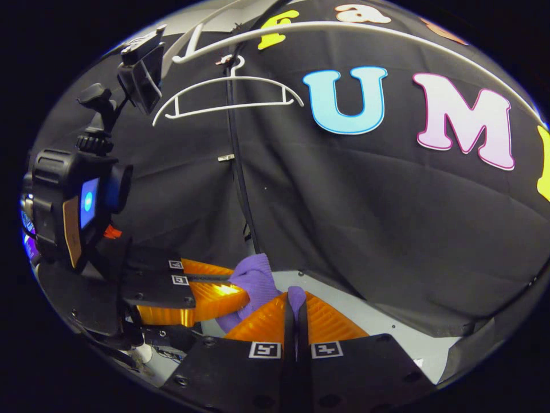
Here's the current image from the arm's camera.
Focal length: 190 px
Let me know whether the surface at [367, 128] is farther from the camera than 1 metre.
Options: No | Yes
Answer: No
